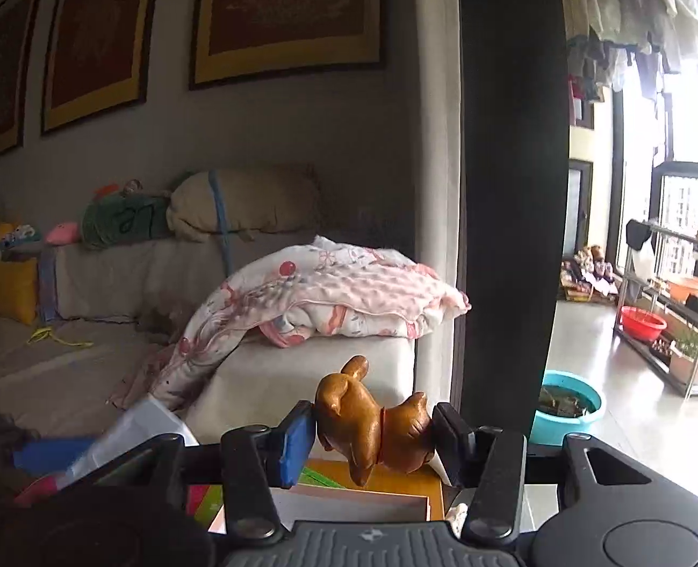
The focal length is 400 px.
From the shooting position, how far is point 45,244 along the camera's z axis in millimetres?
1294

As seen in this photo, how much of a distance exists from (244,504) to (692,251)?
2651mm

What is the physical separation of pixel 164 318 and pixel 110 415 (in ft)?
1.18

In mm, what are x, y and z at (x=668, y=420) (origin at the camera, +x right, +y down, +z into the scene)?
(1410, 580, 1278)

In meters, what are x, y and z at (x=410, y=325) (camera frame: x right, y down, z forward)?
(0.091, 0.062, 0.584)

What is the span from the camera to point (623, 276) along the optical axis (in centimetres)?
224.2

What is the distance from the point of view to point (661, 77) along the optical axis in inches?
50.48

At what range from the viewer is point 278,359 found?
0.52 m

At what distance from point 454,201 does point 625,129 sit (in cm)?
319.9

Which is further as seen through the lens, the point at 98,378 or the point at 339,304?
the point at 98,378

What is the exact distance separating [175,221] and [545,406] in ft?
4.62

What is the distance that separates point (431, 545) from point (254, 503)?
0.104ft

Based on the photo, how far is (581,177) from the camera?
3053 millimetres

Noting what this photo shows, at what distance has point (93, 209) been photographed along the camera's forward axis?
3.873 feet

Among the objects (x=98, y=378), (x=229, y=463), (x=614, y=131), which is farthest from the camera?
(x=614, y=131)

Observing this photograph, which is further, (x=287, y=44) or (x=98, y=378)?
(x=287, y=44)

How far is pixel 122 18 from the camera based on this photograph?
1.22m

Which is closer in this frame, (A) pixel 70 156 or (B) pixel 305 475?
(B) pixel 305 475

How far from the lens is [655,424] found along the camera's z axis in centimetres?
126.7

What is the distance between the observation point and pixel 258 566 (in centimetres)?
4.4

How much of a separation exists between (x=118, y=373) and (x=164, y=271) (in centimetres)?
42.3

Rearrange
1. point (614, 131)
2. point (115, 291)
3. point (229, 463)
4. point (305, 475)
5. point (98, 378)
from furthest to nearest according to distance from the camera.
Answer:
point (614, 131)
point (115, 291)
point (98, 378)
point (305, 475)
point (229, 463)

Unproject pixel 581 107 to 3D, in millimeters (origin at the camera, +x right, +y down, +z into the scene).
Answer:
(2017, -1608, 2872)
